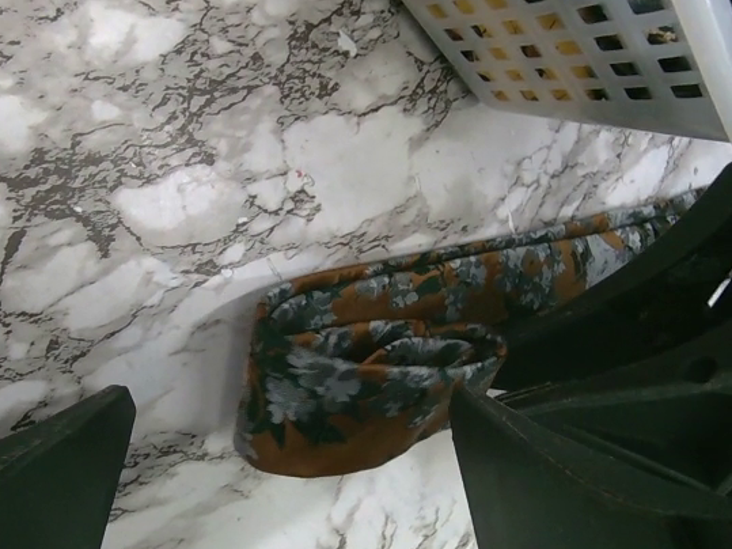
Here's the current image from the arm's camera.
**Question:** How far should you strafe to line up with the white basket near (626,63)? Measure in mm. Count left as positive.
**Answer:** -93

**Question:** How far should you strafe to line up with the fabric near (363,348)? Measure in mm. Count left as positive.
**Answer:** -23

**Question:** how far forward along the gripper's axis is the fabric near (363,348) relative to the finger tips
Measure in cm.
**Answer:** 3.2

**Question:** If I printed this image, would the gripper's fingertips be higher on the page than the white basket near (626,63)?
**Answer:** no

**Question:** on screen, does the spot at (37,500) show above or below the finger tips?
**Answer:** below

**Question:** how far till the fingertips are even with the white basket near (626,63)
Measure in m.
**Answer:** 0.069

